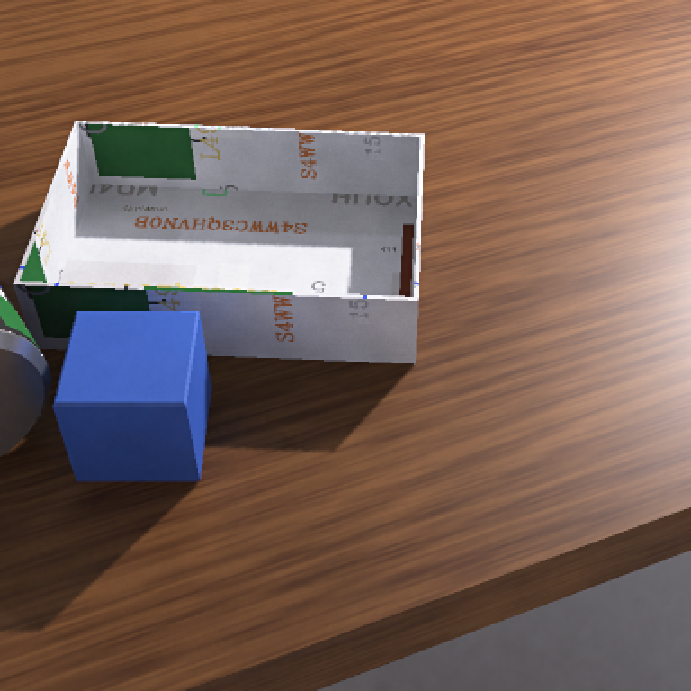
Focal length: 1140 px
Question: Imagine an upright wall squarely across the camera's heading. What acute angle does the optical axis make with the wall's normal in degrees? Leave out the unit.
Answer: 47

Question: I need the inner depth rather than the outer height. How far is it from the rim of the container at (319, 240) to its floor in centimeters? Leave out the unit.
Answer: 3

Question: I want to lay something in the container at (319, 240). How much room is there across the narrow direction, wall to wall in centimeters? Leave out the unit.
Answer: 10

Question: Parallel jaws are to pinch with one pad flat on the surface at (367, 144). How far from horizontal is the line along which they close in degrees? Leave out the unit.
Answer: 1

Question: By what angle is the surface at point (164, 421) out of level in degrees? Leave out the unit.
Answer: 90

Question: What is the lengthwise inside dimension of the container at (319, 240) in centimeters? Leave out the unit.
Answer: 15

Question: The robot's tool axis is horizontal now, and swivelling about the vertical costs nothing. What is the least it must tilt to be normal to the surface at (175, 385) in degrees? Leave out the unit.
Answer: 89

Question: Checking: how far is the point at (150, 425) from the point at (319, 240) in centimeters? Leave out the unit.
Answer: 14

